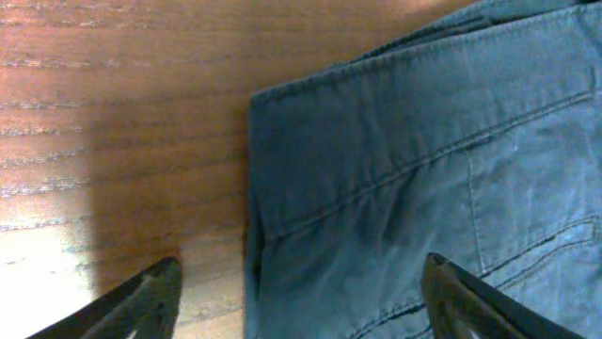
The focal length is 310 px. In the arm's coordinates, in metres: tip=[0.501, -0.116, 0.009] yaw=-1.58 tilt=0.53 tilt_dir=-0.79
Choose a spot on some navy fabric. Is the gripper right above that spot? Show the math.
Navy fabric: at (427, 150)
Where the gripper would land: (276, 258)
Gap right in the image ≈ 0.071 m
Gap up in the image ≈ 0.042 m
Image right, in the arm's axes = (cos(yaw), sin(yaw)) = (cos(-1.58), sin(-1.58)) = (-0.009, -1.000)
Image up, in the arm's axes = (-sin(yaw), cos(yaw)) = (1.000, -0.009)
Move = gap right × image right + gap up × image up = 0.071 × (-0.009, -1.000) + 0.042 × (1.000, -0.009) = (0.041, -0.071) m
Target = tip + move = (0.501, -0.116) + (0.041, -0.071) = (0.542, -0.187) m
Distance to move = √(0.041² + (-0.071)²) = 0.082 m
Lined up (within 0.02 m)? 0.082 ≥ 0.02, so no
